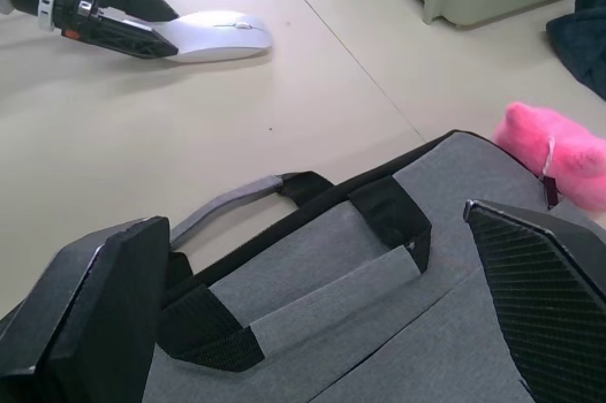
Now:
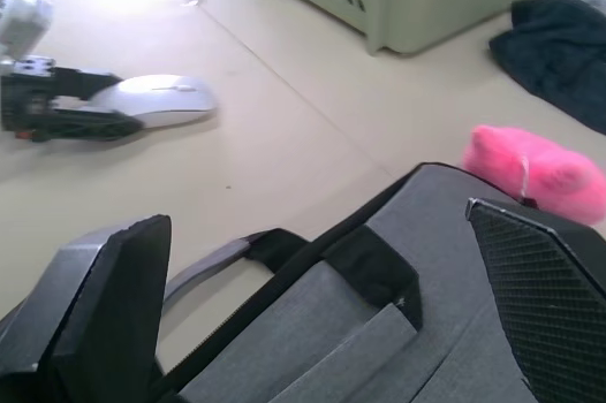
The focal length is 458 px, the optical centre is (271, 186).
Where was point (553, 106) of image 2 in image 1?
[599, 97]
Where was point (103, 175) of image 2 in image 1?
[158, 101]
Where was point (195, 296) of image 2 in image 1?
[228, 218]
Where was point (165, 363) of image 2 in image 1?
[195, 266]
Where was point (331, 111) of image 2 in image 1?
[377, 71]
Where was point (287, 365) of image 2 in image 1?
[302, 281]
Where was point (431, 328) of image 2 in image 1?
[434, 273]
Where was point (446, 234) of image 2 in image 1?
[464, 196]
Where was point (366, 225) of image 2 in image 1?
[392, 176]
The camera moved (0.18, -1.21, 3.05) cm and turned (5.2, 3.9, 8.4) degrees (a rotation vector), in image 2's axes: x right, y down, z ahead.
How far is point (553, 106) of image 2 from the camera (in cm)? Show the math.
Match in image 1: (599, 97)
Lens distortion: too large to triangulate
Depth by eye: about 44.9 cm
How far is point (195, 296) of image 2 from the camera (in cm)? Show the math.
Match in image 1: (228, 218)
Lens distortion: small
Without the rotation = (228, 218) rotated by (-5.2, -3.9, -8.4) degrees = (204, 269)
Parallax in y = 269 - 296 = -27 px
Pixels from centre = 269 - 186 = 83 px
Depth = (focal length * move down - pixels from centre * move ahead) / parallax = (458 * (-1.21) - 83 * 3.05) / (-27) = (-554.18 - 253.15) / (-27) = -807.33 / (-27) = 29.9 cm
